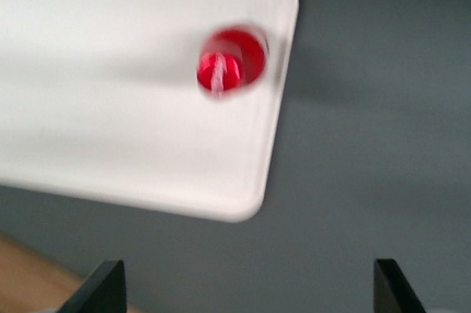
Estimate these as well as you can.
How should the TCP move, along its own three axes, to reach the tray at [58, 68], in inches? Answer in JSON. Count right and up and forward as positive.
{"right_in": -8.3, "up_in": 2.9, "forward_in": 11.3}
